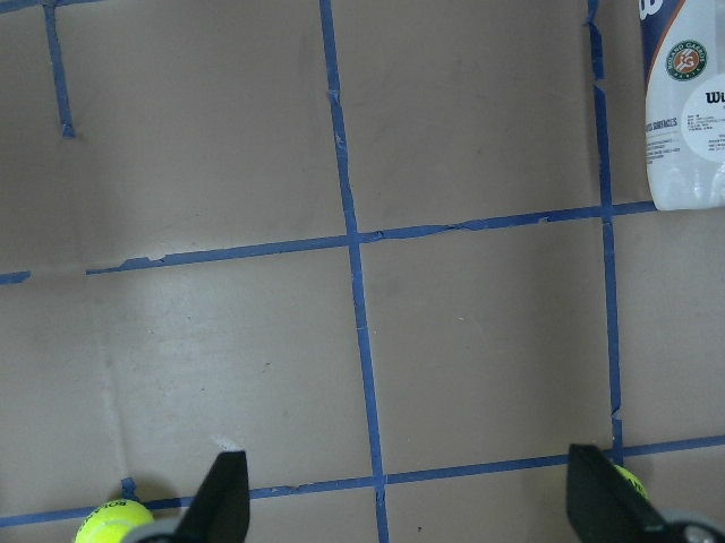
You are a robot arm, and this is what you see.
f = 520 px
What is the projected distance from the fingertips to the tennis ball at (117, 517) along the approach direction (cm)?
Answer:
around 29.3 cm
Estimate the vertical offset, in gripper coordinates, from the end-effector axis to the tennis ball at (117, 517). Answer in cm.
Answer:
19.1 cm down
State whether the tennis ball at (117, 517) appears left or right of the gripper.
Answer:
left
